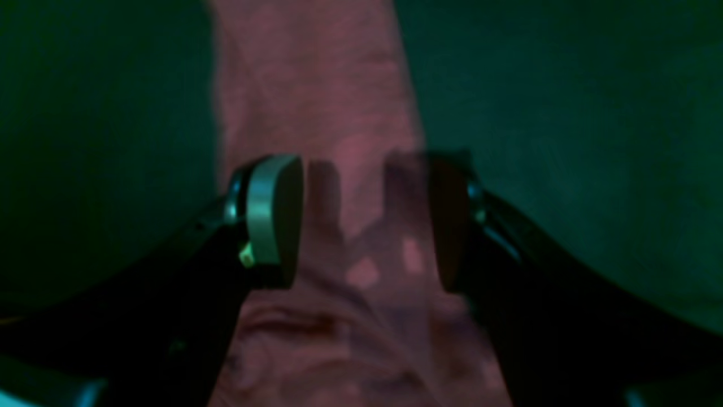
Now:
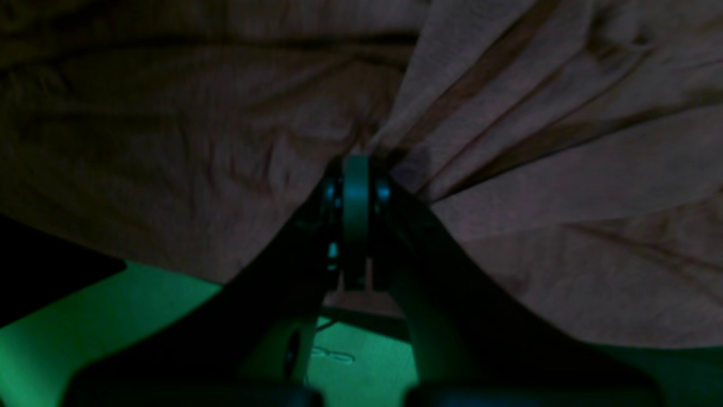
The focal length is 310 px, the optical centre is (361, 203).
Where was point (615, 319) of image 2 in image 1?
out of view
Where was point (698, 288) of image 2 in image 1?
out of view
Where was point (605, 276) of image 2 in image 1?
out of view
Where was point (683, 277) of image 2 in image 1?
out of view
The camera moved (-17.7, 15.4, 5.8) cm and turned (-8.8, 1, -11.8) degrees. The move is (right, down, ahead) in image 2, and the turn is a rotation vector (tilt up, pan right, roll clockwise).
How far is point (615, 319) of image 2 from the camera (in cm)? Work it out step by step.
Match in image 1: out of view, so can't triangulate
Estimated depth: about 18.0 cm
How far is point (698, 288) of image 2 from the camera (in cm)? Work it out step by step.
Match in image 1: out of view, so can't triangulate
Estimated depth: about 16.7 cm
